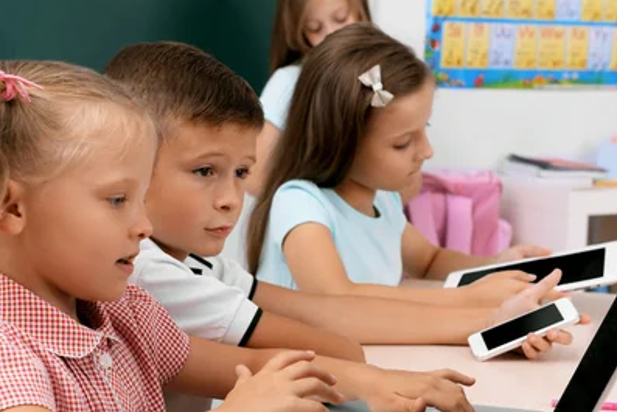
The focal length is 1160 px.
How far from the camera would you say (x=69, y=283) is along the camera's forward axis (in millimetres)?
1049

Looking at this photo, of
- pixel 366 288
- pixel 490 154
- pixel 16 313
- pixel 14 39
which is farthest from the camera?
pixel 490 154

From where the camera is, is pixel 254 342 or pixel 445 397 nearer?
pixel 445 397

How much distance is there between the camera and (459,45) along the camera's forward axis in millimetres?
3369

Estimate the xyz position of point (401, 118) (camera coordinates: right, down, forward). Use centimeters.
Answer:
(15, -14, 193)

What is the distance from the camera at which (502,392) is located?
1344 mm

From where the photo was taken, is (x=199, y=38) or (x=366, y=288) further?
(x=199, y=38)

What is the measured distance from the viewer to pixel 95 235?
1.02m

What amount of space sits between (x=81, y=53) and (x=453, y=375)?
1.69 metres

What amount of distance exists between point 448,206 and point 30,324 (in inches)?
84.0

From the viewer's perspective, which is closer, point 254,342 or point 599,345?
point 599,345

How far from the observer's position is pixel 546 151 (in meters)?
3.54

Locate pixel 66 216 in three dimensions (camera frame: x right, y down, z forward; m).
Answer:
(-0.21, 0.01, 1.02)

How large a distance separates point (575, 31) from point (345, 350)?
233 cm

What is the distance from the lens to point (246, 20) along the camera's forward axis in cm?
295

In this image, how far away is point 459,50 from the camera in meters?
3.37

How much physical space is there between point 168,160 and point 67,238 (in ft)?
1.17

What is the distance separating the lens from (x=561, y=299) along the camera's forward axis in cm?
159

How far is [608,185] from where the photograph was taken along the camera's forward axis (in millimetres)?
3149

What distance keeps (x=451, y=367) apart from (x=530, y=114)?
2.14m

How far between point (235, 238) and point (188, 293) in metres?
1.63

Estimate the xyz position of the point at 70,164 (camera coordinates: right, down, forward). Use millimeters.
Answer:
(-209, -37, 1016)

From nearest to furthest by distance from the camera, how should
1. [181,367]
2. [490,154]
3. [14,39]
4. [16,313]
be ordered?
[16,313] < [181,367] < [14,39] < [490,154]
